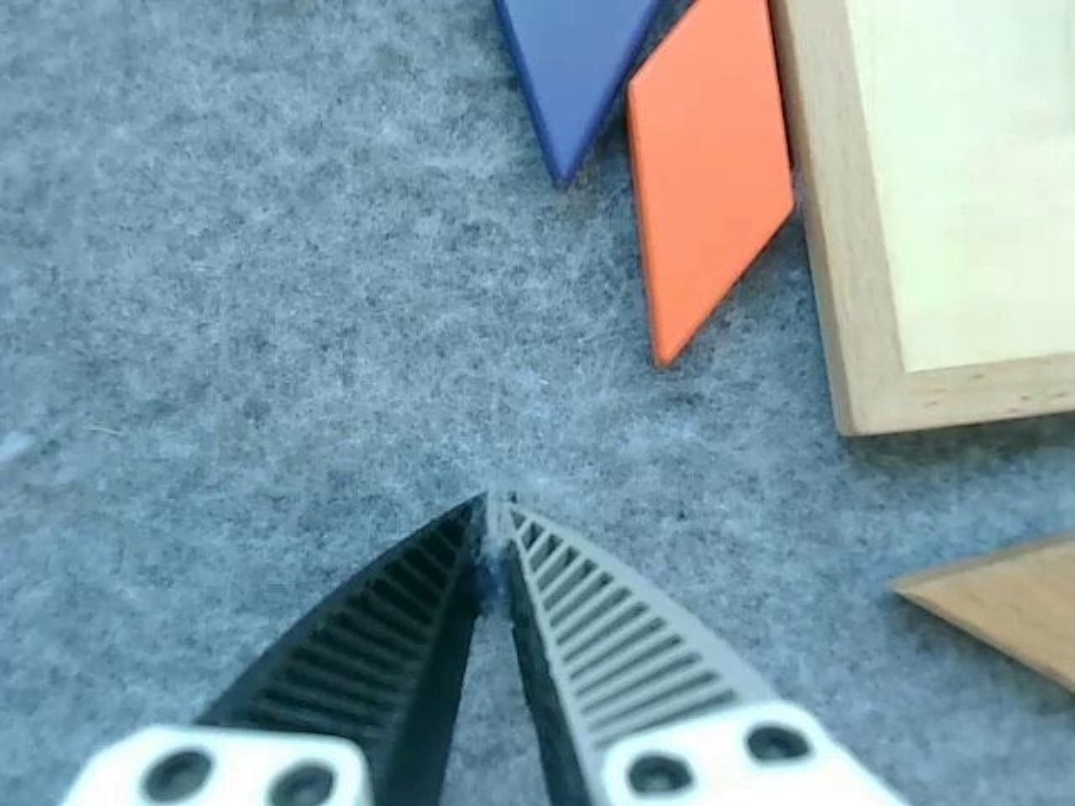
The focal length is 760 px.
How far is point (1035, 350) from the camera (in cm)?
12.1
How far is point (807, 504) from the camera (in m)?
0.128
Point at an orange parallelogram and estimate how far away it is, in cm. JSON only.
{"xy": [702, 96], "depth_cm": 12.4}
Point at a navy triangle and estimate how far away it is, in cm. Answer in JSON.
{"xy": [573, 46], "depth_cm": 12.5}
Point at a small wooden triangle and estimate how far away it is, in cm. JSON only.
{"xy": [1010, 596], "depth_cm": 11.6}
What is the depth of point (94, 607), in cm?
13.3
